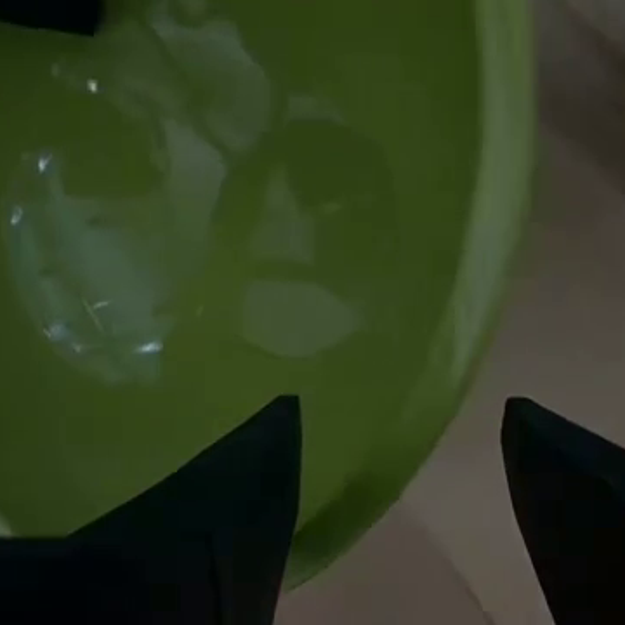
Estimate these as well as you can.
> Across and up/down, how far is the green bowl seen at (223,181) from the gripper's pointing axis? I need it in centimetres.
Go 5.0 centimetres to the left and 3.3 centimetres up.
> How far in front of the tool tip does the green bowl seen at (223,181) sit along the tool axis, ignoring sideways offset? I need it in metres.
About 0.085 metres, forward only.
